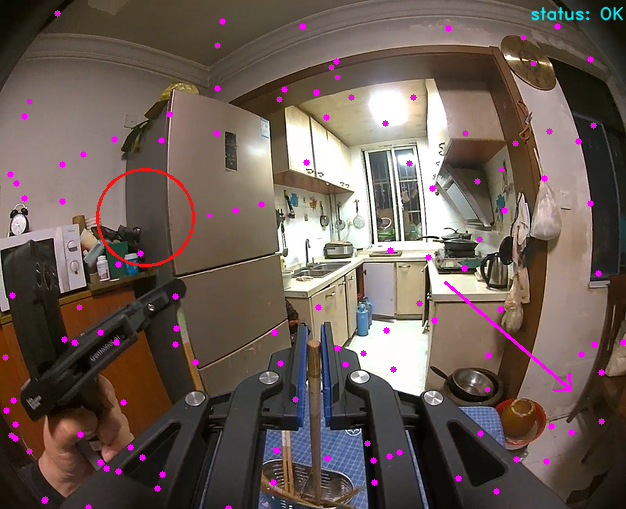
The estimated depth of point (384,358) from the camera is 2010mm.
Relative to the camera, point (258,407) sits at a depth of 65mm.
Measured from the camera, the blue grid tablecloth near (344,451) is 430mm away.
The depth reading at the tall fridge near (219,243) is 862mm.
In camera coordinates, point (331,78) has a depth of 1061mm.
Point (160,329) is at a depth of 895mm.
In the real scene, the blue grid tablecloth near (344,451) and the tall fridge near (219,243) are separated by 790mm, point to point.
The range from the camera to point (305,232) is 2717mm.
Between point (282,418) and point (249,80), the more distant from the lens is point (249,80).
